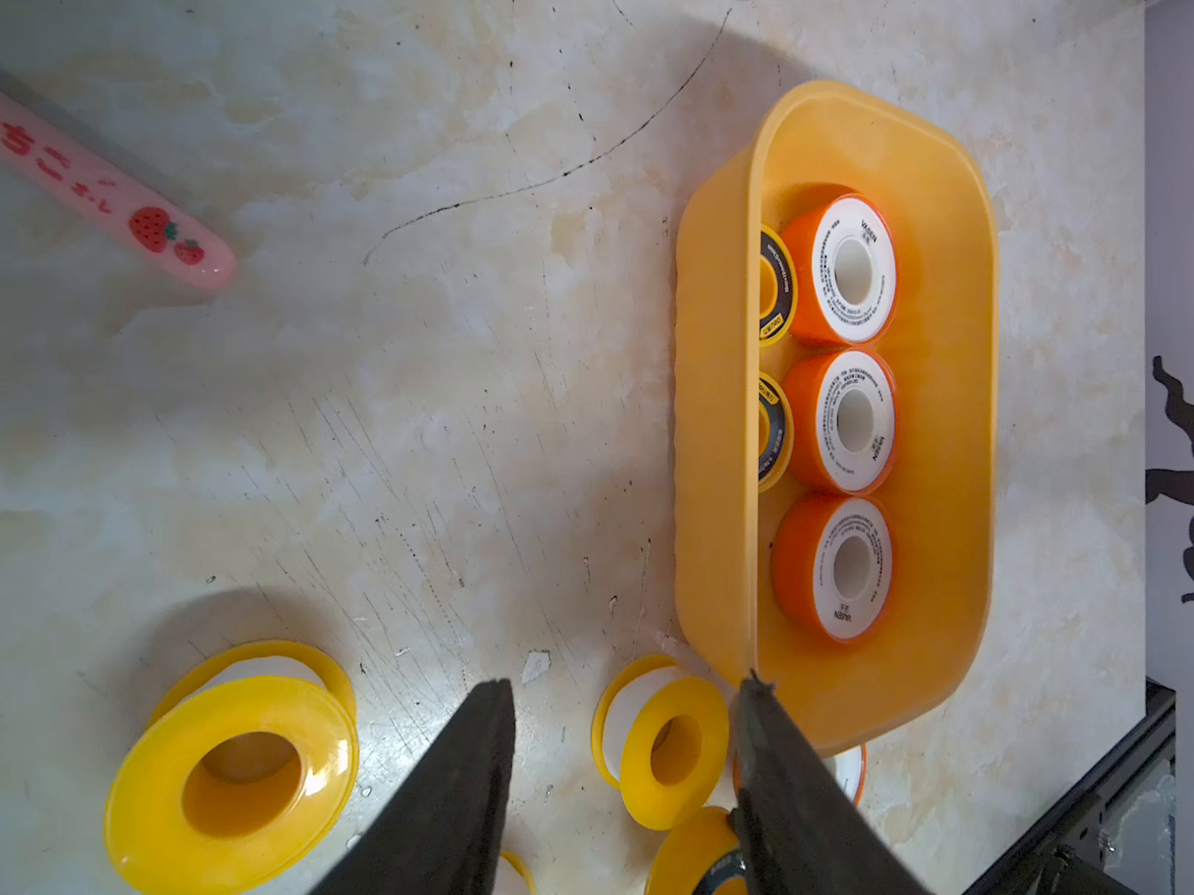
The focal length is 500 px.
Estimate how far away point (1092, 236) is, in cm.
43.3
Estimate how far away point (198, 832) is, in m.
0.13
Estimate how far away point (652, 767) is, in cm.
21.5
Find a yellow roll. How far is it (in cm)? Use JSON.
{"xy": [231, 787], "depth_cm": 15.2}
